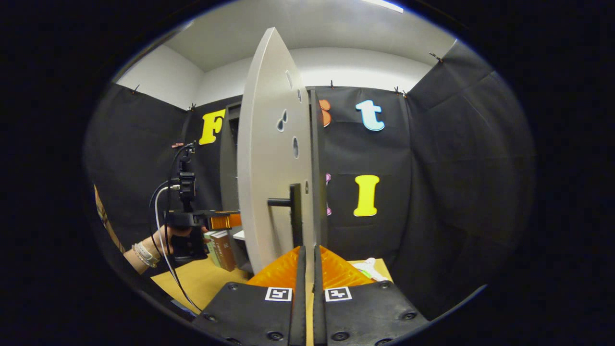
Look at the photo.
Point 328,145 is at a depth of 35.3 inches.
Between point 194,94 and point 197,142, the nearer to the camera turns out to be point 197,142.
Depth-wise, of point 199,82 and point 340,119, the nearer is point 340,119.
Looking through the camera, point 345,213 is about 35.3 inches away.
